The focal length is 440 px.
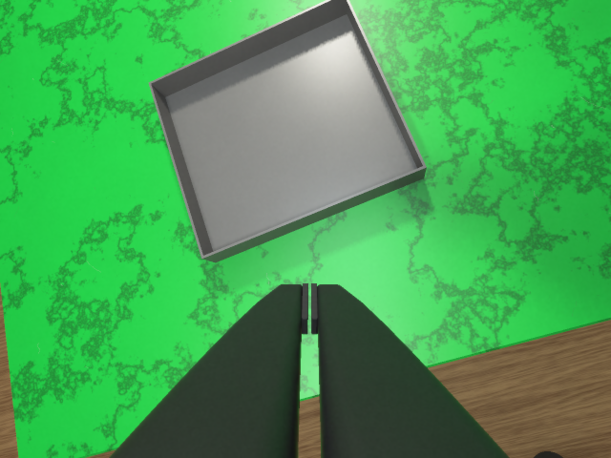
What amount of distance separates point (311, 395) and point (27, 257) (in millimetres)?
334

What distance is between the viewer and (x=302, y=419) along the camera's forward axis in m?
1.138

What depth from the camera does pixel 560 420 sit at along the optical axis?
1026mm

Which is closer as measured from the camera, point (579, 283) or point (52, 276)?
point (579, 283)

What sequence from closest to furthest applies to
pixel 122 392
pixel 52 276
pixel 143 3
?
pixel 122 392, pixel 52 276, pixel 143 3

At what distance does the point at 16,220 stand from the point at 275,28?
1.133 feet

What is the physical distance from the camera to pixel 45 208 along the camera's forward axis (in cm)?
47.3

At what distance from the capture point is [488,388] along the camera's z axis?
106.8 cm

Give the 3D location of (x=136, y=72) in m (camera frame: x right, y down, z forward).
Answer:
(-0.187, -0.172, 0.484)

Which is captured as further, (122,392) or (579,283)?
(122,392)

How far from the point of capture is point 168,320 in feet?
1.385

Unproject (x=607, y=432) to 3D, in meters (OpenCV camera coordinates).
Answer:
(0.693, 0.468, 1.004)

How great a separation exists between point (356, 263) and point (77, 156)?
325mm

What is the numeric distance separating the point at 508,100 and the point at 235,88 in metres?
0.264

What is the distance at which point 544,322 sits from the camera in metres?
0.359

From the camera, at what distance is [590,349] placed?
3.417ft

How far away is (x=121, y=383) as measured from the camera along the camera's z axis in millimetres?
419

